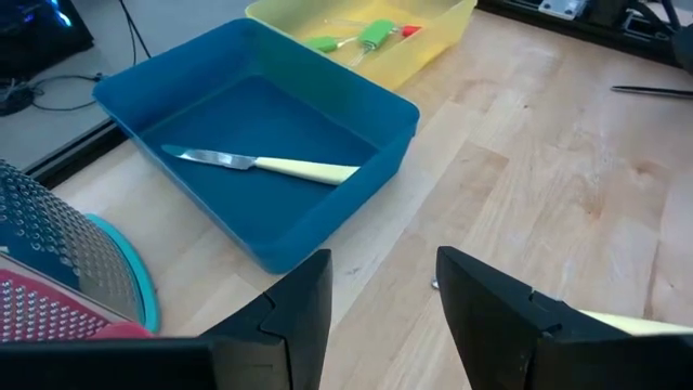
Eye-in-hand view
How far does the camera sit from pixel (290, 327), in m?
Around 0.062 meters.
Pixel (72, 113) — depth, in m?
Depth: 1.707 meters.
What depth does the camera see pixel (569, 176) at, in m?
Around 0.343 meters.
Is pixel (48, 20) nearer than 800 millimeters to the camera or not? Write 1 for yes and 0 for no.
0
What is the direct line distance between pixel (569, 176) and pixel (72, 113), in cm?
That's roughly 212.6 centimeters.
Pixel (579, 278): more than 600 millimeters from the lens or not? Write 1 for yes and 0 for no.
0
